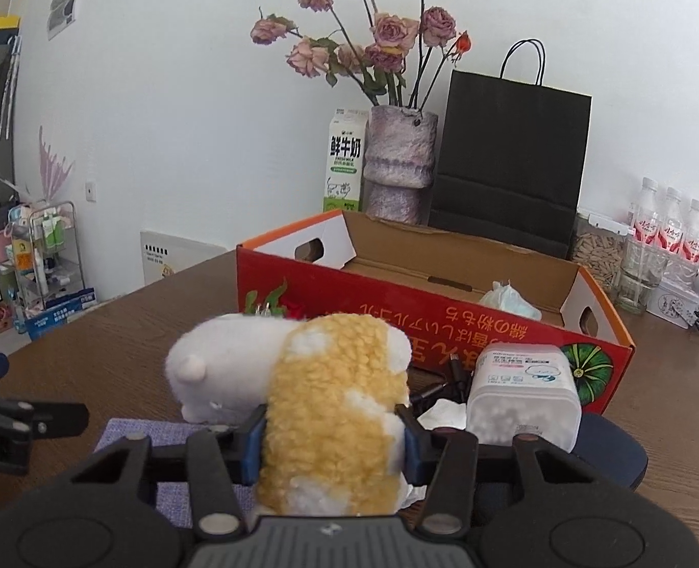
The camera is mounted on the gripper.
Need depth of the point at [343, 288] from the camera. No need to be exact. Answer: 0.29 m
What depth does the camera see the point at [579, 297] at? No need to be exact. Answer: 0.39 m
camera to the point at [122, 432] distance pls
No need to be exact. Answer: 0.19 m
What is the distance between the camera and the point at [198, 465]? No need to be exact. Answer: 0.07 m
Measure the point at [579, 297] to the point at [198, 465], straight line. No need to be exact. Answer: 0.44 m
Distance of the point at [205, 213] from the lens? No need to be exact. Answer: 1.05 m
